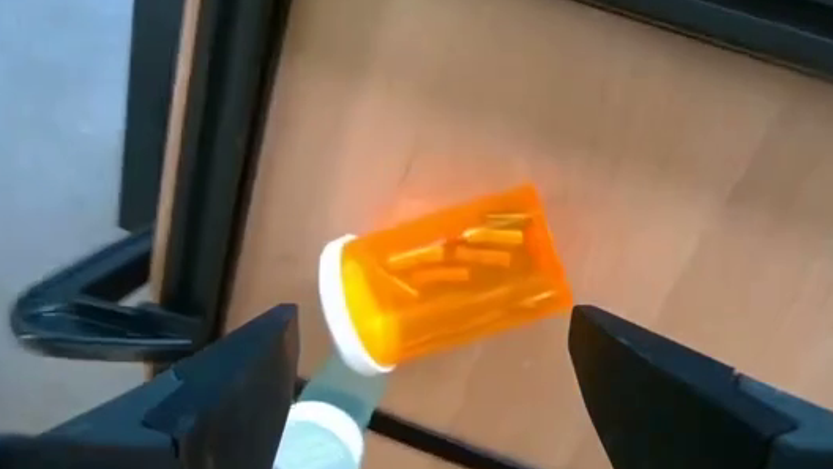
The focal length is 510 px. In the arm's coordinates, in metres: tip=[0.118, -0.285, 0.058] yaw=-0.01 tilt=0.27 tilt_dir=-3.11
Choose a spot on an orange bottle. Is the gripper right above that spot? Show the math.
Orange bottle: at (447, 278)
Where the gripper would land: (477, 220)
Offset right in the picture ≈ -0.009 m
Offset up in the picture ≈ -0.021 m
Picture right, in the arm's axes = (cos(yaw), sin(yaw)) = (cos(-0.01), sin(-0.01)) = (1.000, -0.010)
Picture up, in the arm's axes = (-sin(yaw), cos(yaw)) = (0.010, 1.000)
Move = offset right × picture right + offset up × picture up = -0.009 × (1.000, -0.010) + (-0.021) × (0.010, 1.000) = (-0.009, -0.021) m
Goal = tip + move = (0.118, -0.285) + (-0.009, -0.021) = (0.109, -0.306) m
Length of the move = √((-0.009)² + (-0.021)²) = 0.023 m
Lined up (within 0.02 m)? 0.023 ≥ 0.02, so no
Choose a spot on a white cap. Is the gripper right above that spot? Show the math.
White cap: at (321, 450)
Where the gripper would land: (477, 220)
Offset right in the picture ≈ -0.034 m
Offset up in the picture ≈ -0.054 m
Picture right, in the arm's axes = (cos(yaw), sin(yaw)) = (cos(-0.01), sin(-0.01)) = (1.000, -0.010)
Picture up, in the arm's axes = (-sin(yaw), cos(yaw)) = (0.010, 1.000)
Move = offset right × picture right + offset up × picture up = -0.034 × (1.000, -0.010) + (-0.054) × (0.010, 1.000) = (-0.035, -0.054) m
Goal = tip + move = (0.118, -0.285) + (-0.035, -0.054) = (0.083, -0.339) m
Length of the move = √((-0.035)² + (-0.054)²) = 0.064 m
Lined up (within 0.02 m)? 0.064 ≥ 0.02, so no
